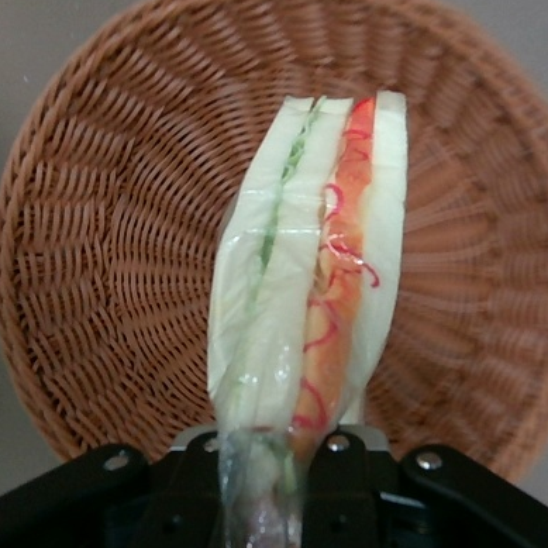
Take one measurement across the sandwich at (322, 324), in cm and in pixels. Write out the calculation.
Actual span ≈ 4.6 cm
Edge pixels: (210, 313), (387, 331)
Span in the image = sqrt((387 - 210)^2 + (331 - 313)^2) = 178 px
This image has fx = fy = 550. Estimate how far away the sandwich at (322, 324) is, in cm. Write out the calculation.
Depth = focal length * actual span / span in the image = 550 * 4.6 / 178 = 14.2 cm
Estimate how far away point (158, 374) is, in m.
0.308
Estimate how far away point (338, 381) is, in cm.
13.0
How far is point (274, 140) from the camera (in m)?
0.173
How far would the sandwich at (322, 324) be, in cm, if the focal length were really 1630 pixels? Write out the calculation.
Depth = focal length * actual span / span in the image = 1630 * 4.6 / 178 = 42.1 cm
